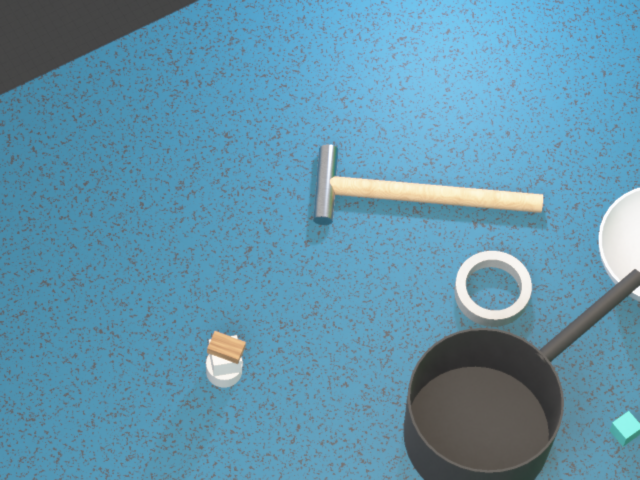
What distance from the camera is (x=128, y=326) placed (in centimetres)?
369.9

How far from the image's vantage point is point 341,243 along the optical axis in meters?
3.768

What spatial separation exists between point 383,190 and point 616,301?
1.234 feet

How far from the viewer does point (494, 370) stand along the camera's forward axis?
3.691 meters

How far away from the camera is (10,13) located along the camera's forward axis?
495.7cm

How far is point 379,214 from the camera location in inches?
149.22

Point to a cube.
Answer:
(625, 428)

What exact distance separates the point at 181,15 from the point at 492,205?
0.522 m

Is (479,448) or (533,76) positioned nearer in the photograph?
(479,448)

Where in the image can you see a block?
[226,347]

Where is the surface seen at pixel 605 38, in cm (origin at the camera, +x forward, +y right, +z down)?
(393.1, 40.2, -28.4)

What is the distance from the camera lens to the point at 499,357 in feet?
11.998

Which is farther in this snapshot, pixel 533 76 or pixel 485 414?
pixel 533 76

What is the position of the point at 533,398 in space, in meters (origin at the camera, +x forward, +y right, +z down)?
(3.676, 0.281, 0.209)

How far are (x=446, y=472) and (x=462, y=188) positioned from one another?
17.34 inches

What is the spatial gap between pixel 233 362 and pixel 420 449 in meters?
0.269

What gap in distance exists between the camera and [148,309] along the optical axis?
371.1 centimetres

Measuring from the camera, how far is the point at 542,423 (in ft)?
12.010
